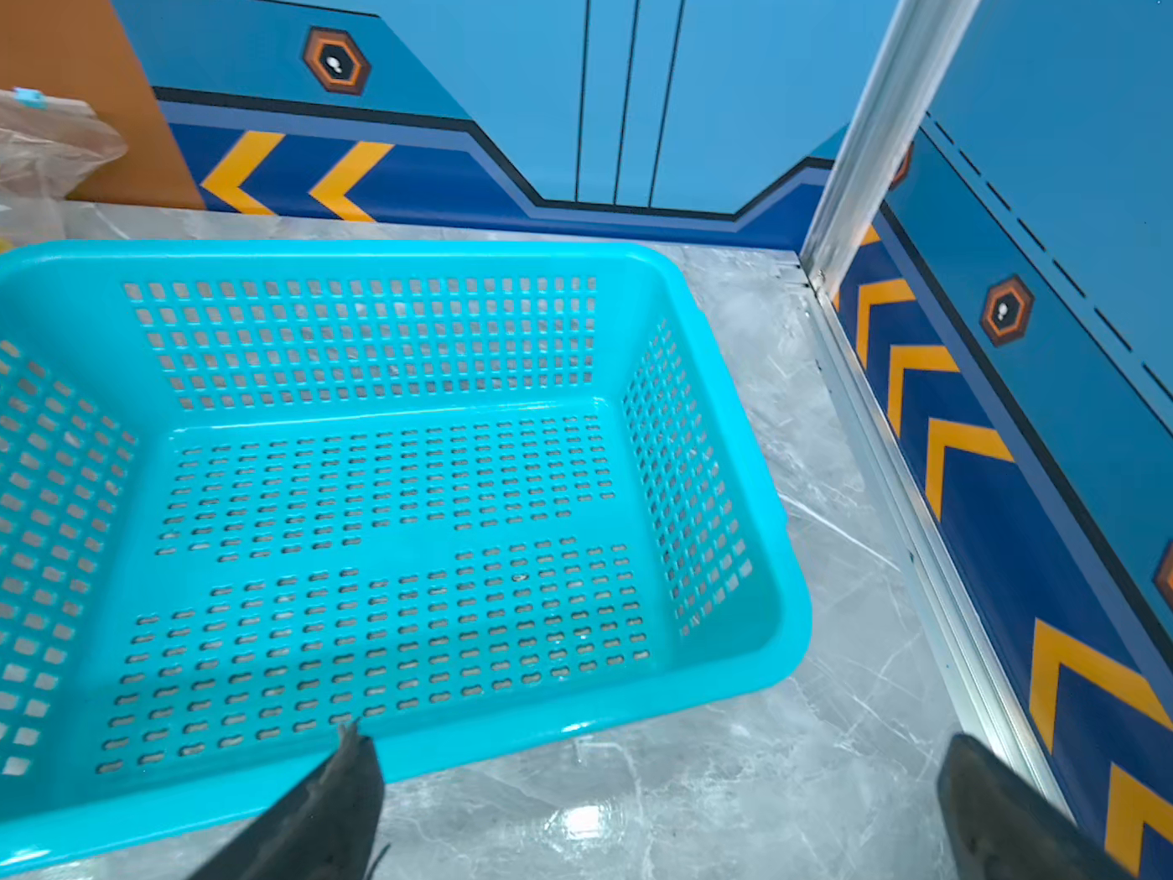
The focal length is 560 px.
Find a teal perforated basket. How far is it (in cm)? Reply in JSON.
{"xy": [272, 491], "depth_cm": 33.4}
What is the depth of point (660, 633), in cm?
32.6
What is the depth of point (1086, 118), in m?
0.35
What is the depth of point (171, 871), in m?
0.23
